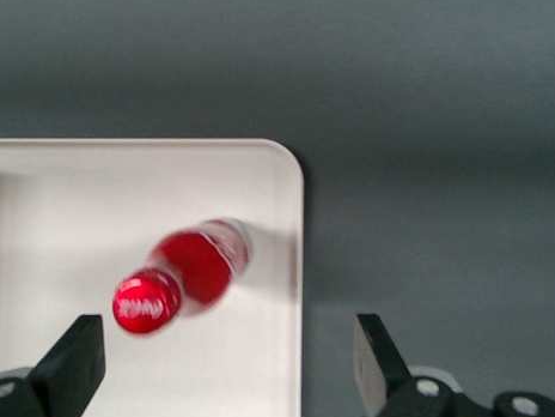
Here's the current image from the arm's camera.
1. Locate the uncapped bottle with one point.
Not in view.
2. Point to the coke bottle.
180,275
